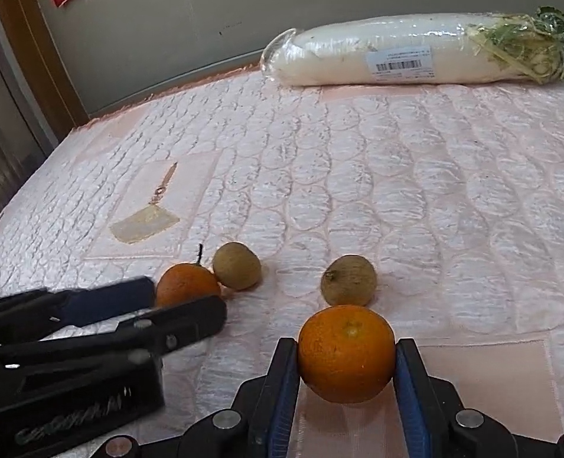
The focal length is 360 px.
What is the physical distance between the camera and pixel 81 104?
0.779 metres

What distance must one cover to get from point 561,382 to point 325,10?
2.127ft

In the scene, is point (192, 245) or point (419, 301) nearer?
point (419, 301)

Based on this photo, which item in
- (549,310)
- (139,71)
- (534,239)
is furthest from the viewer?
(139,71)

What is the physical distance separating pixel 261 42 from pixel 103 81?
394 mm

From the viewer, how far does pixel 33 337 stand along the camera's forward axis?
138 mm

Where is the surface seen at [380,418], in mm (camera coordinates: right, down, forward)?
(35, 70, 119)

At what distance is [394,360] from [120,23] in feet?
2.659

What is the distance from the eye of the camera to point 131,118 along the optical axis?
1.715 feet

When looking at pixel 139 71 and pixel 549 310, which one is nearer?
pixel 549 310

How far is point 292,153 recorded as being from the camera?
0.925 feet

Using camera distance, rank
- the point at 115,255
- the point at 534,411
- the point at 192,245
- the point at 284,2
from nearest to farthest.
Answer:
the point at 534,411, the point at 192,245, the point at 115,255, the point at 284,2

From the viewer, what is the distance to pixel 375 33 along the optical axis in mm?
294

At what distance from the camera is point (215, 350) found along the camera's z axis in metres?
0.168

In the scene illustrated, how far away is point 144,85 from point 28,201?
0.393 meters

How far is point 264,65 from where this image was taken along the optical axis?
38.4 centimetres

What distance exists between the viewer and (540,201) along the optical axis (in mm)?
167

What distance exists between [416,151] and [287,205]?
3.82 inches

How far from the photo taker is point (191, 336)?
0.508 feet

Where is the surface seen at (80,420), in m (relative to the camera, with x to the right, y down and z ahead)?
(-0.058, 0.050, 0.080)

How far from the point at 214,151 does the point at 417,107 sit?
18.6 centimetres

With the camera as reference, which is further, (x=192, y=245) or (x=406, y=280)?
(x=192, y=245)

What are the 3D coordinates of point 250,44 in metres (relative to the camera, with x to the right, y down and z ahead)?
(-0.072, -0.353, 0.634)
